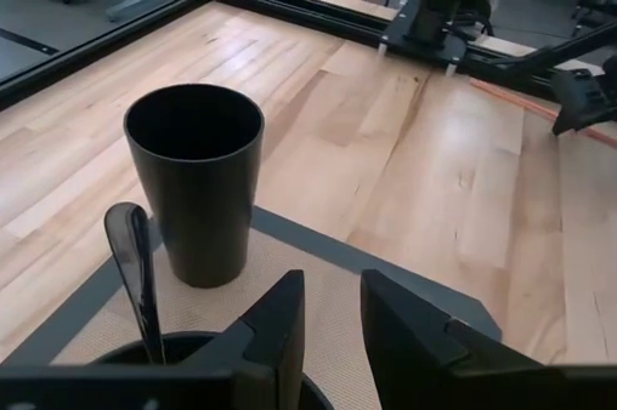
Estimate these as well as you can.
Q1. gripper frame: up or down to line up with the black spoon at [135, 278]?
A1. Down

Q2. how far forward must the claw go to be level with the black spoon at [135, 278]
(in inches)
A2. About 2.7 in

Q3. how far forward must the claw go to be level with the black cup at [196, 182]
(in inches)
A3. About 4.2 in

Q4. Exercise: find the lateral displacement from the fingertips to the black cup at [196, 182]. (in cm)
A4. 6.6 cm to the left

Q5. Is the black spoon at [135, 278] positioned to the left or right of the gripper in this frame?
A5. Left

